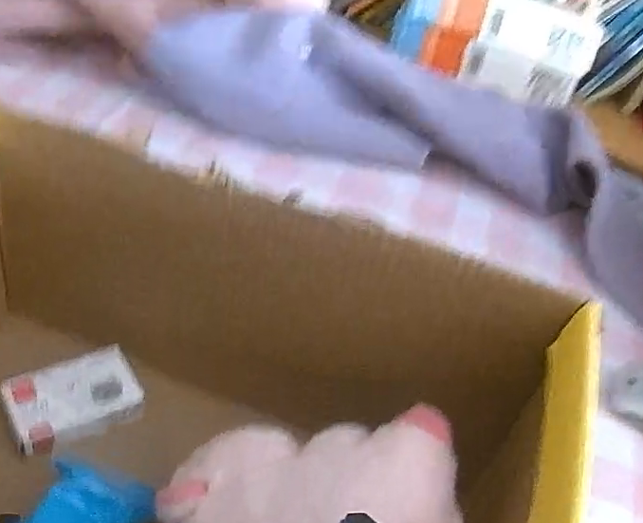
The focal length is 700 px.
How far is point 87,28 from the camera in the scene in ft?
1.641

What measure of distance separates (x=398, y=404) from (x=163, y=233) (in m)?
0.111

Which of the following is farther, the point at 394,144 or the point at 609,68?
the point at 609,68

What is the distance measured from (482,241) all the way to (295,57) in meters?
0.169

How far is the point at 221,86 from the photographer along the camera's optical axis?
455mm

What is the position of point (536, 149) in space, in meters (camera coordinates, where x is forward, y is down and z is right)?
(0.471, -0.079, 0.149)

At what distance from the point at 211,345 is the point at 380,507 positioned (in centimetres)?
11.4

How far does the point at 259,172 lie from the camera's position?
454mm

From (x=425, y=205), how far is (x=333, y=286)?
0.744ft

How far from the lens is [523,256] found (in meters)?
0.448

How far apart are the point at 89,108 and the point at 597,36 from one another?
38.1cm

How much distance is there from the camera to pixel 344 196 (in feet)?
1.483

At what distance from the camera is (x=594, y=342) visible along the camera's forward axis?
0.695 ft

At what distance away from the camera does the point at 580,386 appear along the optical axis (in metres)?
0.199

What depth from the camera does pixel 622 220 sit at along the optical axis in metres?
0.461

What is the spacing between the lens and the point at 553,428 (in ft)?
0.662

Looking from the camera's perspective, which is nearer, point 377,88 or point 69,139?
point 69,139

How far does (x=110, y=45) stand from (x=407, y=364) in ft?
1.232

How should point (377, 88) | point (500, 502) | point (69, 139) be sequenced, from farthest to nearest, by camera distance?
point (377, 88), point (69, 139), point (500, 502)

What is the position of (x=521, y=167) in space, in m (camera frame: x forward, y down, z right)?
(0.471, -0.066, 0.138)

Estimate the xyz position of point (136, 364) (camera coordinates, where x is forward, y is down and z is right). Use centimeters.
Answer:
(30.8, 4.6, -8.3)

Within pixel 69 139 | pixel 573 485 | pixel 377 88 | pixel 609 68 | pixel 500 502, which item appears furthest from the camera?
pixel 609 68
